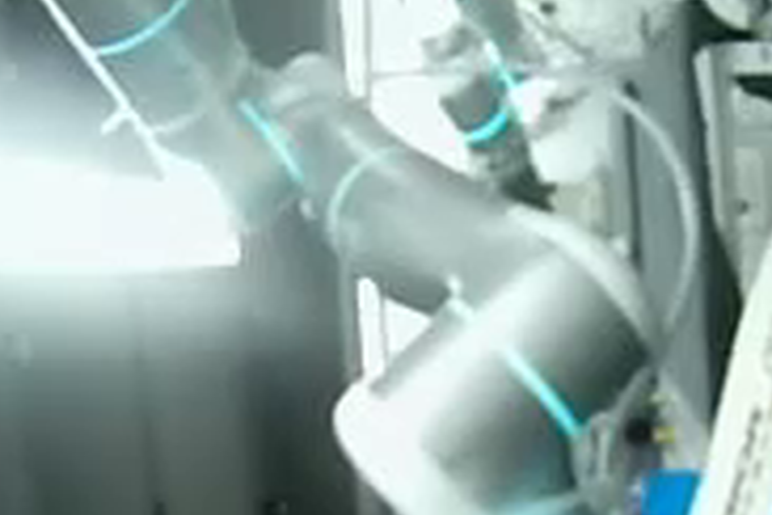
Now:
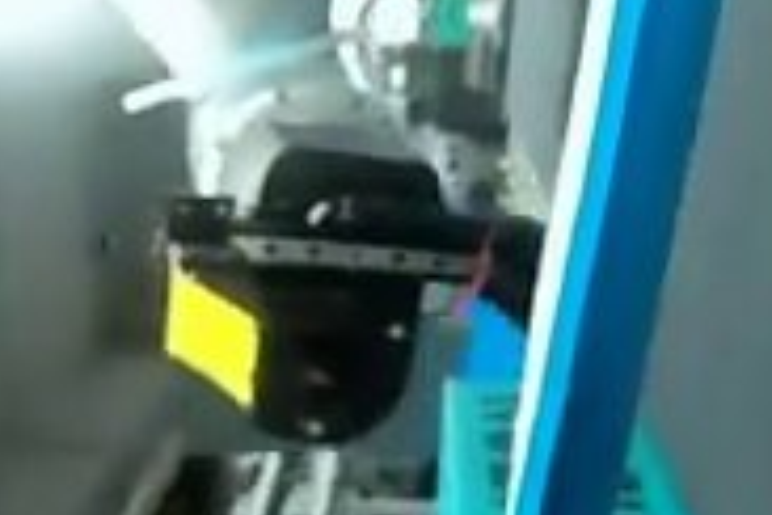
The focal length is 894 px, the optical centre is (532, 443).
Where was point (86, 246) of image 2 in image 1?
[256, 513]
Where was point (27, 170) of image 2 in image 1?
[192, 442]
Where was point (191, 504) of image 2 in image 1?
out of view
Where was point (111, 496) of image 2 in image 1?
out of view
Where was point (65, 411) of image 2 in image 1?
out of view
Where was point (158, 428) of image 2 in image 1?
out of view
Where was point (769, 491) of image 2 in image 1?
out of view
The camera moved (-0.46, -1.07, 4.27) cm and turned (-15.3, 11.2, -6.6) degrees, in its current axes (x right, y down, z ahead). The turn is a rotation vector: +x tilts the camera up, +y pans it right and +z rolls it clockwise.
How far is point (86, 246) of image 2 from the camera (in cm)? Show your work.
Same point in image 1: (256, 513)
Lens distortion: too large to triangulate
Estimated depth ~ 468.2 cm
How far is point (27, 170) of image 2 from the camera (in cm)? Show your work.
Same point in image 1: (192, 442)
Lens distortion: too large to triangulate
Estimated depth ~ 382.4 cm
